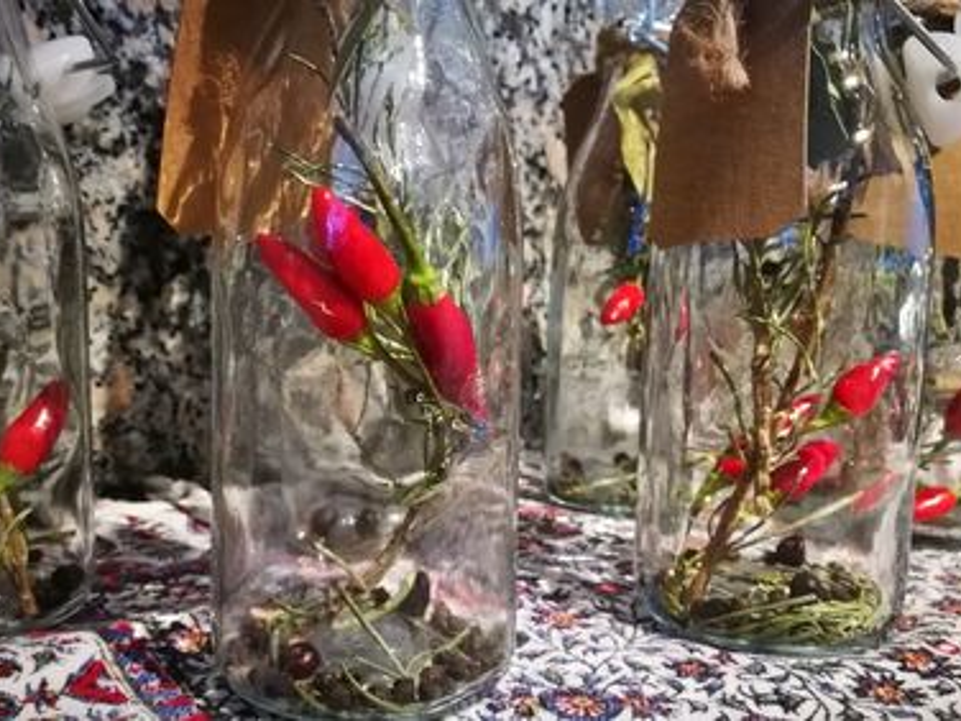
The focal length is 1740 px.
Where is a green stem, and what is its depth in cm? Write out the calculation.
Pixel: (392, 213)
Opposite edges: (341, 116), (435, 297)
Apparent size = sqrt((435 - 341)**2 + (297 - 116)**2) = 204 px
Physical size ~ 4.1 cm
Depth = focal length * physical size / apparent size = 1740 * 4.1 / 204 = 35.0 cm
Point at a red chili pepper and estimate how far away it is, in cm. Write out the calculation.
Pixel: (448, 351)
Opposite edges: (428, 302), (481, 420)
Apparent size = sqrt((481 - 428)**2 + (420 - 302)**2) = 129 px
Physical size ~ 2.6 cm
Depth = focal length * physical size / apparent size = 1740 * 2.6 / 129 = 35.1 cm
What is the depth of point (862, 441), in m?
0.41
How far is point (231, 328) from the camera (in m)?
0.38
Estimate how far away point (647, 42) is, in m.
0.50
